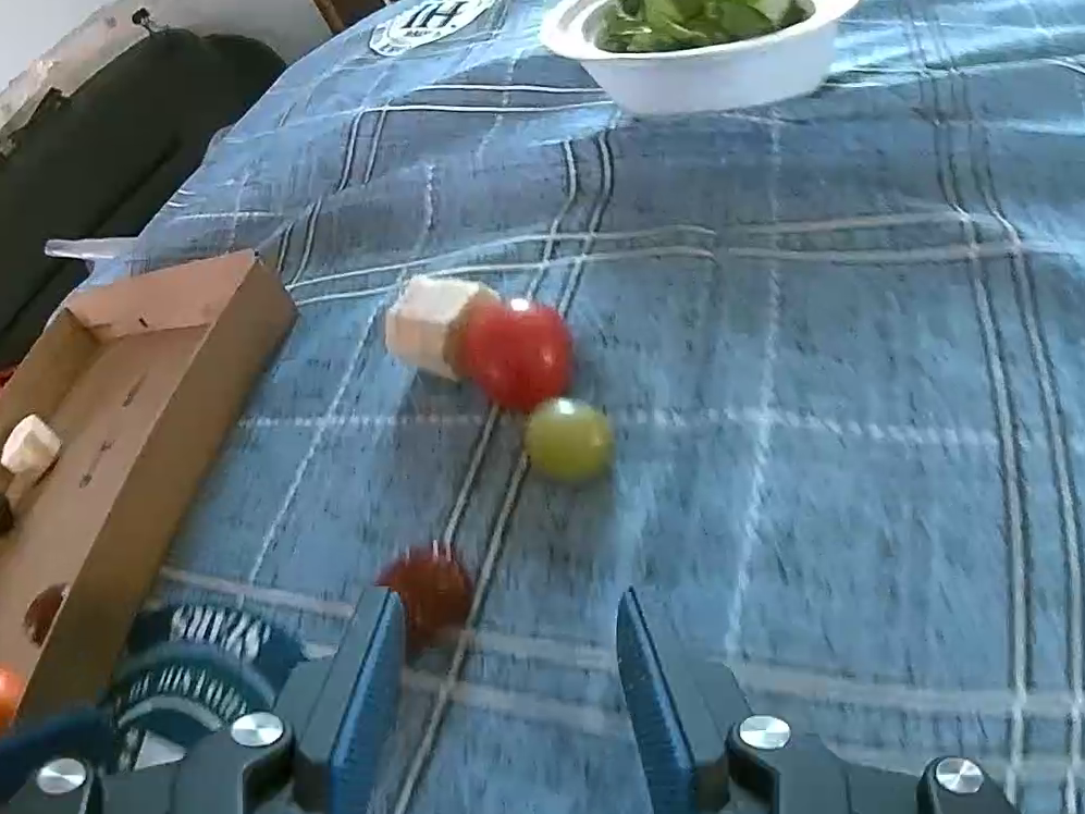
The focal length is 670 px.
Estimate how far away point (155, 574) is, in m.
0.224
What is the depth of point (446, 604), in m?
0.162
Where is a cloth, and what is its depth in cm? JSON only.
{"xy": [982, 362], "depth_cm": 15.0}
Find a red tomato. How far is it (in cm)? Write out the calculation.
Position in the image: (516, 347)
Edge pixels: (515, 298), (515, 410)
Size in pixels = 410 − 298 = 112 px
True size ≈ 3.3 cm
Distance from the camera = focal length × true size ÷ size in pixels = 670 × 3.3 ÷ 112 = 19.7 cm
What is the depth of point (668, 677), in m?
0.088
